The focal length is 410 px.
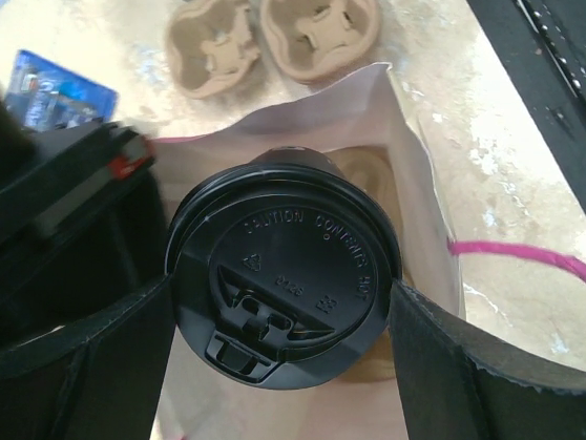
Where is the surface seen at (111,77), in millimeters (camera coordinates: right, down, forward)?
(-238, -188, 543)

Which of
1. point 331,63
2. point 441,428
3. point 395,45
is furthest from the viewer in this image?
point 395,45

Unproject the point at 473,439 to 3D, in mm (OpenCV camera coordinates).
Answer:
(33, 40, 73)

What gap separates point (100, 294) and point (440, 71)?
364 millimetres

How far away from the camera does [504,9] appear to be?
0.368 metres

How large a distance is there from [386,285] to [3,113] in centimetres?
12.9

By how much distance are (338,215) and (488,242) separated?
0.988ft

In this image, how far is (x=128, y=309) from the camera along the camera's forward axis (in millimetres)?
109

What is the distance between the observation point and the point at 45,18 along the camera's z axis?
1.910ft

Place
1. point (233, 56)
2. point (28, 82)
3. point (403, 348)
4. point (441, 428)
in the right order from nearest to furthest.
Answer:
point (441, 428), point (403, 348), point (233, 56), point (28, 82)

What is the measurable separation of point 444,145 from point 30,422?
39.4 cm

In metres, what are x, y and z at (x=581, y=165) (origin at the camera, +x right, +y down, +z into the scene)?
(0.256, -0.048, 0.352)

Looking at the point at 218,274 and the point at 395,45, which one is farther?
the point at 395,45

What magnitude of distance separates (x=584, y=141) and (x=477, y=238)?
4.89 inches

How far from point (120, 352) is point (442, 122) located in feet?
1.222

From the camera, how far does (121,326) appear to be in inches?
3.92

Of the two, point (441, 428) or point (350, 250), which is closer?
point (441, 428)

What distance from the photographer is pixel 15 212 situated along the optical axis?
10.6cm

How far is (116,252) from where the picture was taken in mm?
159

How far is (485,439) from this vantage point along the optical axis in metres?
0.069

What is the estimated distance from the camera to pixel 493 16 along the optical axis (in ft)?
1.222

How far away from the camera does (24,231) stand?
0.374 feet

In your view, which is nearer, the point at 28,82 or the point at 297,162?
the point at 297,162
